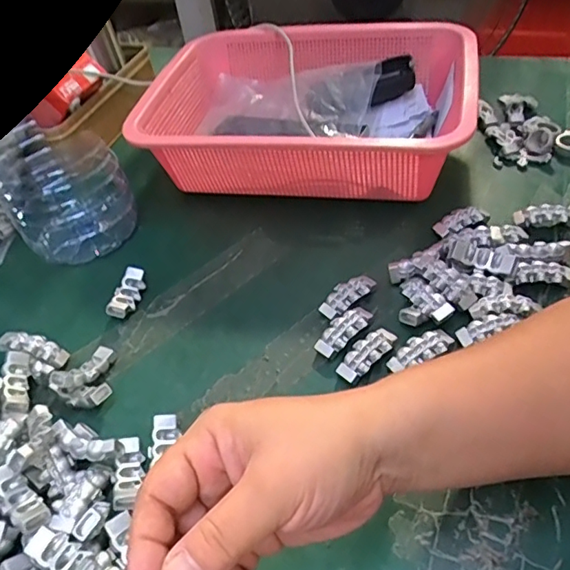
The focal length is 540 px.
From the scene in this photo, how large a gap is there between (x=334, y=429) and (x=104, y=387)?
205 mm

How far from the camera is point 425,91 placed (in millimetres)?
559

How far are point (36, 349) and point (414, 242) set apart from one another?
0.31 metres

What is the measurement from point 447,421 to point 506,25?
666 millimetres

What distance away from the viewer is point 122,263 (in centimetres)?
47.2

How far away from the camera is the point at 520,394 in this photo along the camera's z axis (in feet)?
0.83

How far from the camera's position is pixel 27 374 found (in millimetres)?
383

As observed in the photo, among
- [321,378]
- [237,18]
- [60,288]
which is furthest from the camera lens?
[237,18]

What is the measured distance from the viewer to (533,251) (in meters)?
0.40

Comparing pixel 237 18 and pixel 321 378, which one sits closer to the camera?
pixel 321 378

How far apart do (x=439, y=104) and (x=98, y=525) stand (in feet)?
1.56

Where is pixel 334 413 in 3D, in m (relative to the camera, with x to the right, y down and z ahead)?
(0.021, 0.055, 0.228)

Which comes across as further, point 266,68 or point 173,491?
point 266,68

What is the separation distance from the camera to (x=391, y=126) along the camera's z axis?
0.53 m

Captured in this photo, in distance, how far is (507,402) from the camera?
24.9 cm

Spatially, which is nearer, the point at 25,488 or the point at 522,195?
the point at 25,488

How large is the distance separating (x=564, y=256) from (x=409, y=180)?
132 mm

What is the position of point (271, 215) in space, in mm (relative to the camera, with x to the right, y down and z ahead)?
(-12, -64, 491)

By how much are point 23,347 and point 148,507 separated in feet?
0.73

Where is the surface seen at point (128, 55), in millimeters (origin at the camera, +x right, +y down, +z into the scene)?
(-189, -277, 647)

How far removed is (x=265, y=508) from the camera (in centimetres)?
20.3

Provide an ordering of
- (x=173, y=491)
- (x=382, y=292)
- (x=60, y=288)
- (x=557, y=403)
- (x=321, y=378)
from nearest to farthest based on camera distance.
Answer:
(x=173, y=491)
(x=557, y=403)
(x=321, y=378)
(x=382, y=292)
(x=60, y=288)

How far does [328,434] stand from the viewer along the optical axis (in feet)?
0.72
